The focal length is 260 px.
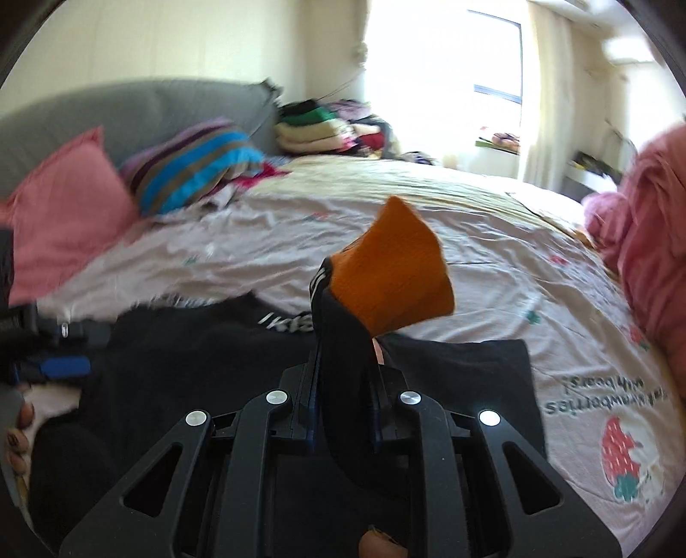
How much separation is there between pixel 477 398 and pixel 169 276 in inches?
18.88

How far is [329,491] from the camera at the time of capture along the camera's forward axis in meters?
0.15

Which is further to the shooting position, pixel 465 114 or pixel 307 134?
pixel 465 114

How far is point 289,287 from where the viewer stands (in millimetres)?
377

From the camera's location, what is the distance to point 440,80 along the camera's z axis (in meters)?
1.90

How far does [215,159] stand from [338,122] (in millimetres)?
1216

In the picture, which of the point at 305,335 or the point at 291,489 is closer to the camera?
the point at 291,489

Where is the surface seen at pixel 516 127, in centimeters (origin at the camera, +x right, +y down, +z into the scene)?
(195.1, -171.7, 205.0)

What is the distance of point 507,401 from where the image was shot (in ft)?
0.65

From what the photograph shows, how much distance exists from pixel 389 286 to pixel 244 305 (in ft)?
0.88

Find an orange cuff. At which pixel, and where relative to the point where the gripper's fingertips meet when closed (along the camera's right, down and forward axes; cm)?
(395, 271), offset (1.7, -4.0, -4.1)

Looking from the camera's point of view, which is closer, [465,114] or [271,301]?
[271,301]

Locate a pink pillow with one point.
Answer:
[64, 215]

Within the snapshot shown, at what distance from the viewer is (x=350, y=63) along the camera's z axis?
6.528 ft

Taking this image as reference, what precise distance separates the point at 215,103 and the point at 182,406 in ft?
4.79

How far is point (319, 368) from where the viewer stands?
0.09 metres

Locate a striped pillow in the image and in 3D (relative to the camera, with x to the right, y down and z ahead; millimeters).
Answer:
(193, 172), at (-469, -350, 692)

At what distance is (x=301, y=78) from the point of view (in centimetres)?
216.5

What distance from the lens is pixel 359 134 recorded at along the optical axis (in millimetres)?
1842

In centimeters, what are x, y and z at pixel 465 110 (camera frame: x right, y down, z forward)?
(124.5, -170.5, 199.7)
